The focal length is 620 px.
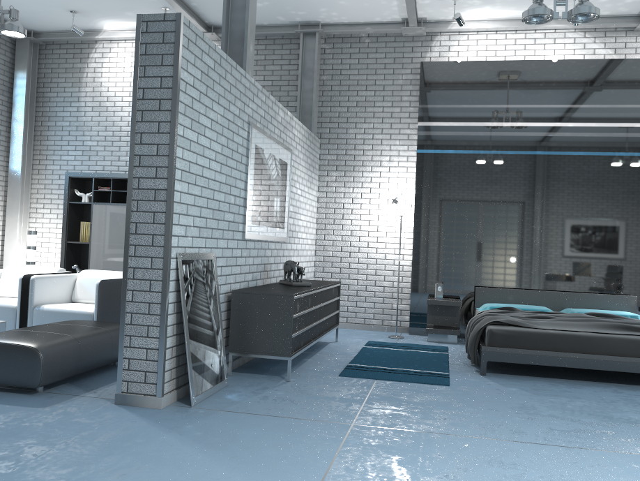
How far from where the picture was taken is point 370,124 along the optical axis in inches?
322

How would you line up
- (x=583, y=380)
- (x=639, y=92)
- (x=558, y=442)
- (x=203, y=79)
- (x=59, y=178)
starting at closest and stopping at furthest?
(x=558, y=442), (x=203, y=79), (x=583, y=380), (x=639, y=92), (x=59, y=178)

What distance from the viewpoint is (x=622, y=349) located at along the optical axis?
206 inches

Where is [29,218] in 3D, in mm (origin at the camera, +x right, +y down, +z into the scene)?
(-4315, -332, 9163)

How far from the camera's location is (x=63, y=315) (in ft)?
19.0

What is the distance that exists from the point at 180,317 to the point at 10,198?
6031mm

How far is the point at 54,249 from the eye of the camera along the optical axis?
29.8ft

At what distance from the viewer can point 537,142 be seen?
25.0 feet

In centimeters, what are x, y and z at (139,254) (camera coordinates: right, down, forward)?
(-115, 9, 393)

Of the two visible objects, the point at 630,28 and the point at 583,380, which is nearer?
the point at 583,380

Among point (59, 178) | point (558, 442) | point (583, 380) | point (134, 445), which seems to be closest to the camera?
point (134, 445)

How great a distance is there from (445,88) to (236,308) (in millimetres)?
4465

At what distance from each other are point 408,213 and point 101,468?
534 centimetres

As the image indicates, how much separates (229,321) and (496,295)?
12.5 ft

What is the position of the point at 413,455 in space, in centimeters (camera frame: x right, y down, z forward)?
(48, 111, 322)

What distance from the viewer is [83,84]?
9.04 meters

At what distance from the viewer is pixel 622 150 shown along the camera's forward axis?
7.43 meters

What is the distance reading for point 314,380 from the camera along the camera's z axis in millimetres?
4907

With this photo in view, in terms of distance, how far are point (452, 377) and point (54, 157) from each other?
6764 mm

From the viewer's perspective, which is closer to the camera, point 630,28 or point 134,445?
point 134,445

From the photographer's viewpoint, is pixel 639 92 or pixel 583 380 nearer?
pixel 583 380

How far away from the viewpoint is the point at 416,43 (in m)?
8.09

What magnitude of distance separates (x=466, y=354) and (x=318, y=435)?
11.4 ft
